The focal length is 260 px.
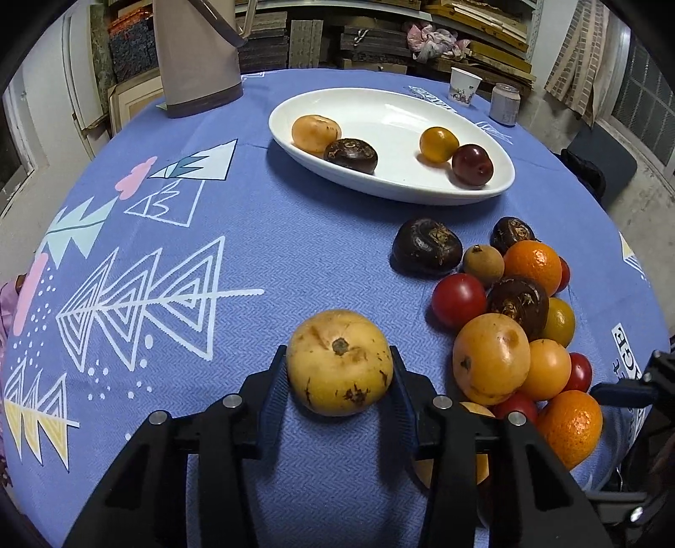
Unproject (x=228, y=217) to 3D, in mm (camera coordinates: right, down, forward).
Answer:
(-83, -53, 179)

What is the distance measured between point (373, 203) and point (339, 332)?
5.14 inches

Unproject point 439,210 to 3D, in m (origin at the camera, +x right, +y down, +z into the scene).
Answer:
(0.084, -0.063, 0.197)

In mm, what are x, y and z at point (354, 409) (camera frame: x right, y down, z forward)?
(6, 46, 90)

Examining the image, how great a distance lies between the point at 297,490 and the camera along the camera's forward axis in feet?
0.293

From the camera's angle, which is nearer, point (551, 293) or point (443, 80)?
point (551, 293)

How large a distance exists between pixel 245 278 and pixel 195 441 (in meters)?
0.105

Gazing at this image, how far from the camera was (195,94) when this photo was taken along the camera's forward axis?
30.1 cm

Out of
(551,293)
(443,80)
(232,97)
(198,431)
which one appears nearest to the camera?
(198,431)

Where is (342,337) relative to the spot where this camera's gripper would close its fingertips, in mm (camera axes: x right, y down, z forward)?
(2, -16, -34)

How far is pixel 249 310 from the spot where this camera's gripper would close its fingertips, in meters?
0.054

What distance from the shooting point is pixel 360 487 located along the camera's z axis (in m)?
0.092

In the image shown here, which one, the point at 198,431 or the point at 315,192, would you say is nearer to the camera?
the point at 198,431

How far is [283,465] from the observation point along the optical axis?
0.096 m

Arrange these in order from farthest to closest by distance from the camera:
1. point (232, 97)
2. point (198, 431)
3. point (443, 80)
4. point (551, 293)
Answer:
point (443, 80)
point (232, 97)
point (551, 293)
point (198, 431)

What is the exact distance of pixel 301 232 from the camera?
17.3 centimetres

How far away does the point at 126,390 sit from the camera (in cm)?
10.3

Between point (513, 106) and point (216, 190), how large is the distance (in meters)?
0.575

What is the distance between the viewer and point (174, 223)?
0.174m

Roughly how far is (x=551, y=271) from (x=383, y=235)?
0.120 metres

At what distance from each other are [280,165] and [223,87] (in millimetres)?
296

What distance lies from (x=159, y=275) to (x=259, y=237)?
3.02 inches

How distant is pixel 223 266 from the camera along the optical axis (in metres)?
0.154

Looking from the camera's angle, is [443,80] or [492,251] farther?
[443,80]

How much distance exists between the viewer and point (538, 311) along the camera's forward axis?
111 mm

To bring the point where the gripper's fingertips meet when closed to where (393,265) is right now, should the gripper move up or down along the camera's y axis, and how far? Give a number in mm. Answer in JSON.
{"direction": "up", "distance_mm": 48}

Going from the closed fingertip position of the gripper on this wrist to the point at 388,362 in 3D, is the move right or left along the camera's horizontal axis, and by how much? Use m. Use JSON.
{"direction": "right", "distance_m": 0.020}
